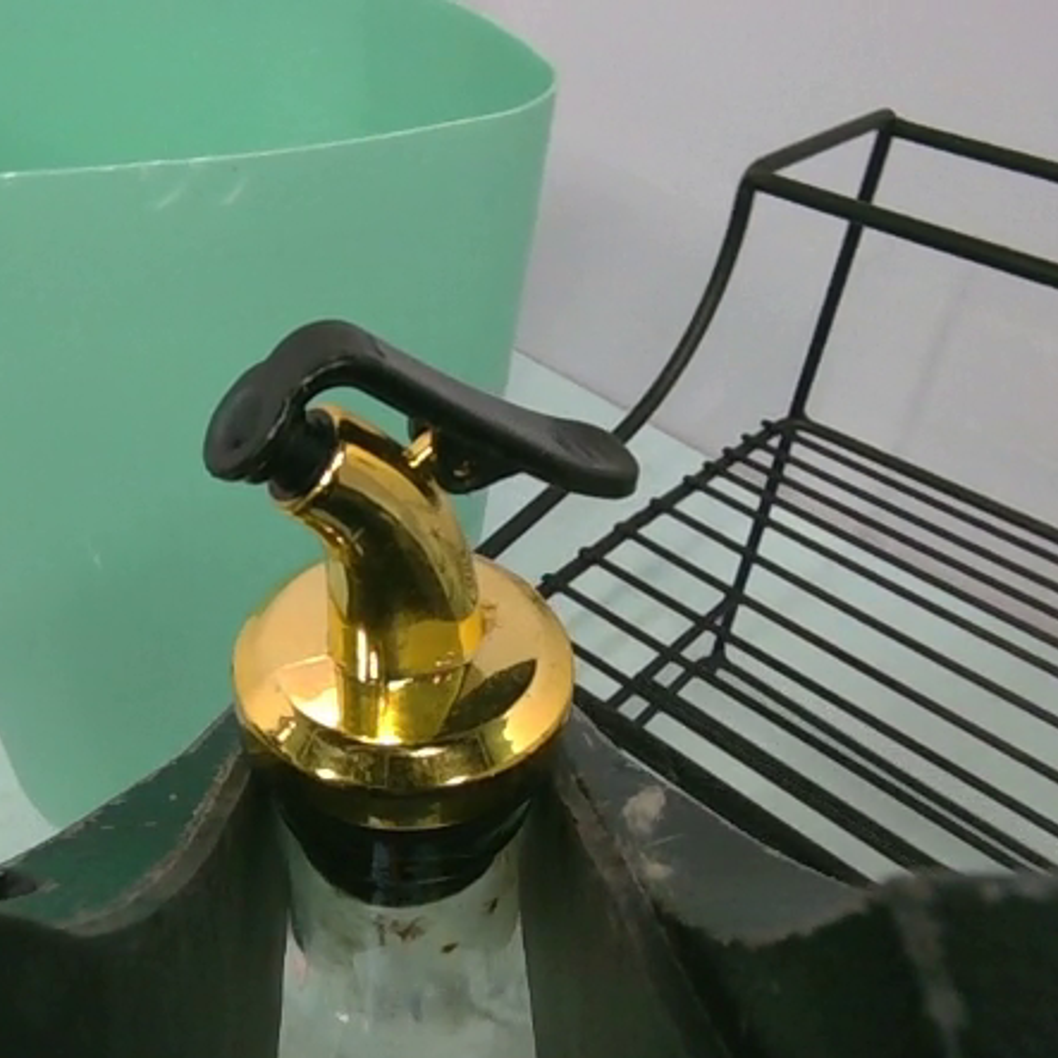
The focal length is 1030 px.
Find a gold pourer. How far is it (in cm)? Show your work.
Location: (402, 669)
Endpoints: (319, 812), (445, 376)
Size in pixels = √((445 − 319)² + (812 − 376)²) = 454 px
True size ≈ 4.3 cm
Depth = focal length × true size ÷ size in pixels = 1030 × 4.3 ÷ 454 = 9.8 cm
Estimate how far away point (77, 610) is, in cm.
29.3
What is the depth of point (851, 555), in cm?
53.2
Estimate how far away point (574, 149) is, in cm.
58.1
